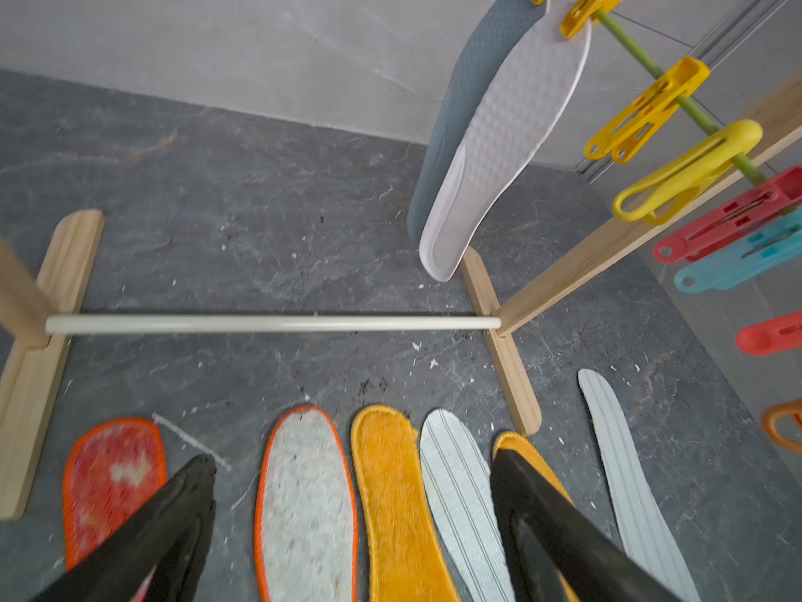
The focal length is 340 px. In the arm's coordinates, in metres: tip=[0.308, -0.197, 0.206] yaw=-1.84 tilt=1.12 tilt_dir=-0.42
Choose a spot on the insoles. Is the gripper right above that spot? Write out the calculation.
Insoles: at (308, 499)
Going straight down, the gripper lands at: (275, 521)
Offset right in the image ≈ 0.023 m
Offset up in the image ≈ 0.014 m
Image right, in the arm's axes = (cos(yaw), sin(yaw)) = (cos(-1.84), sin(-1.84)) = (-0.266, -0.964)
Image up, in the arm's axes = (-sin(yaw), cos(yaw)) = (0.964, -0.266)
Move = offset right · image right + offset up · image up = 0.023 · (-0.266, -0.964) + 0.014 · (0.964, -0.266) = (0.007, -0.026) m
Goal = tip + move = (0.308, -0.197) + (0.007, -0.026) = (0.315, -0.223) m
Length of the move = √(0.007² + (-0.026)²) = 0.027 m
Lined up (within 0.02 m)? 0.027 ≥ 0.02, so no
